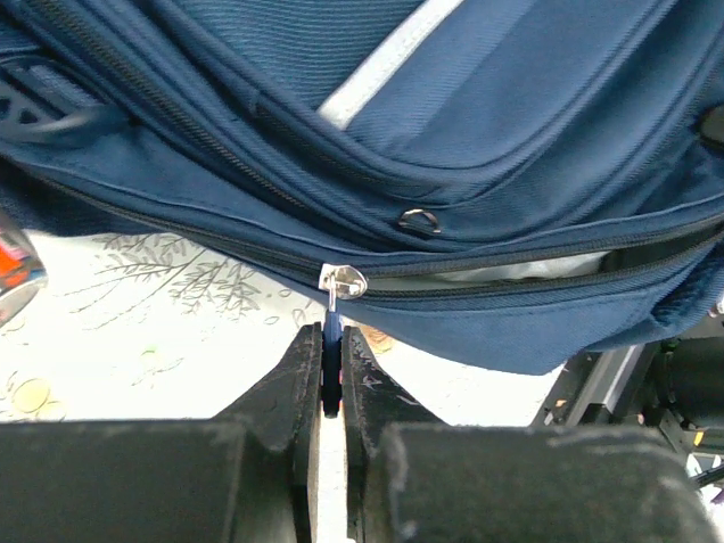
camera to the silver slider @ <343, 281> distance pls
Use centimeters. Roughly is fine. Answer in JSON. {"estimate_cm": 13}
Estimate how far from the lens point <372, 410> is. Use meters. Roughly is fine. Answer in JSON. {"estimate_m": 0.08}
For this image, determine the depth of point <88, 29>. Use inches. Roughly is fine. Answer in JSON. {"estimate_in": 5}
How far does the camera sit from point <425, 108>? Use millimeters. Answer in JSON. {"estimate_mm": 147}
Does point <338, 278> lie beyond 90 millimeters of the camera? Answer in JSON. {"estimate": true}
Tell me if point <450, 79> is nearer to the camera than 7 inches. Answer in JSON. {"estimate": true}
